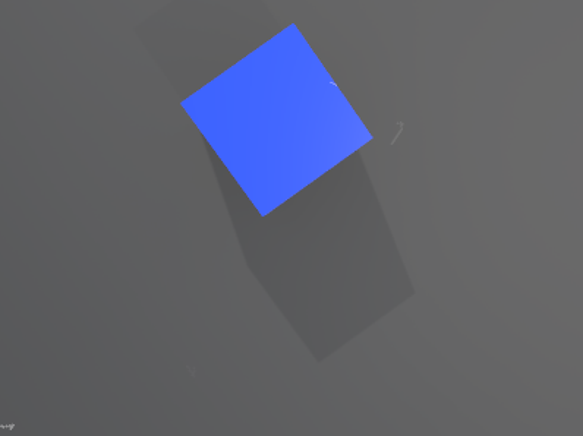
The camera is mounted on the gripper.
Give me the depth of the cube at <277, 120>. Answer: Its depth is about 18.5 centimetres.
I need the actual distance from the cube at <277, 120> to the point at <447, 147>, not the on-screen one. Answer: Somewhere around 6.3 centimetres.
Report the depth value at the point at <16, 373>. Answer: Somewhere near 21.9 centimetres.
